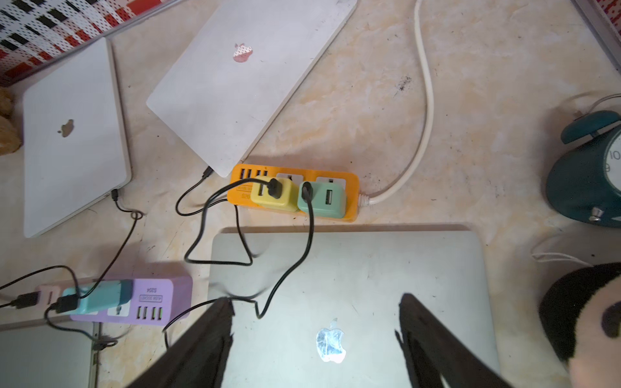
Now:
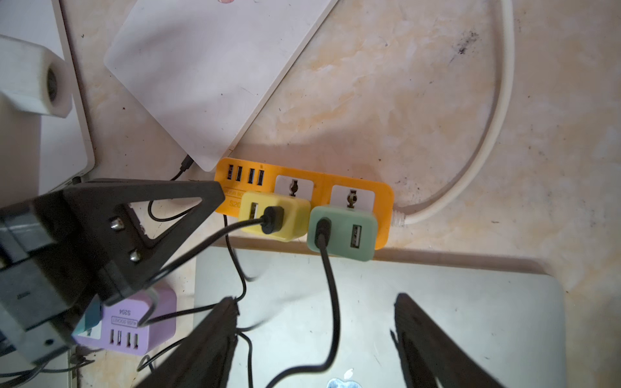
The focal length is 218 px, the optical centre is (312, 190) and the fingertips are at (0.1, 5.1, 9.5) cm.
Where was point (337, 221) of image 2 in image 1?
[316, 187]
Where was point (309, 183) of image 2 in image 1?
[300, 177]
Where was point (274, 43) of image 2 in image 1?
[274, 87]
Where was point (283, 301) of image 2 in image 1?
[281, 270]
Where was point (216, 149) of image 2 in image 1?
[231, 160]
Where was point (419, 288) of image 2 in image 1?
[383, 249]
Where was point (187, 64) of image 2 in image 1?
[210, 103]
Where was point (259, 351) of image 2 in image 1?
[262, 313]
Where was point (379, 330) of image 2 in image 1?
[355, 285]
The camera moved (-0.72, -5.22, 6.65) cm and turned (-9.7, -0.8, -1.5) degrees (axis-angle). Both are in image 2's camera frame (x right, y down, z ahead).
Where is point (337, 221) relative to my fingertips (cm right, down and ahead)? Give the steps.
In image 1: (316, 187)
Lens distortion: small
Corrected for the turn = (316, 187) rotated by (9.7, 0.8, 1.5) degrees = (320, 150)
Shift in y = 150 - 221 = -71 px
Pixels from centre = 150 - 190 = -40 px
Depth = (focal length * move down - pixels from centre * move ahead) / shift = (218 * (-5.22) - (-40) * 6.65) / (-71) = (-1137.96 - (-266)) / (-71) = -871.96 / (-71) = 12.3 cm
Right of the camera = (x - centre x) * depth / focal length = (337 - 312) * 12.3 / 218 = 1.4 cm
Down from the camera = (y - centre y) * depth / focal length = (221 - 190) * 12.3 / 218 = 1.7 cm
Offset = (right, down, depth) - fingertips = (1.4, 1.7, 12.3) - (0.1, 5.1, 9.5) = (1.3, -3.4, 2.8) cm
Would the fingertips close on that exact spot? no
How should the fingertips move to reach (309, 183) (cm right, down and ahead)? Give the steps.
In image 1: (300, 177)
Lens distortion: small
Corrected for the turn = (300, 177) rotated by (9.7, 0.8, 1.5) degrees = (304, 139)
Shift in y = 139 - 183 = -44 px
Pixels from centre = 139 - 190 = -51 px
Depth = (focal length * move down - pixels from centre * move ahead) / shift = (218 * (-5.22) - (-51) * 6.65) / (-44) = (-1137.96 - (-339.15)) / (-44) = -798.81 / (-44) = 18.2 cm
Right of the camera = (x - centre x) * depth / focal length = (309 - 312) * 18.2 / 218 = -0.3 cm
Down from the camera = (y - centre y) * depth / focal length = (183 - 190) * 18.2 / 218 = -0.6 cm
Offset = (right, down, depth) - fingertips = (-0.3, -0.6, 18.2) - (0.1, 5.1, 9.5) = (-0.4, -5.7, 8.7) cm
Would the fingertips close on that exact spot? no
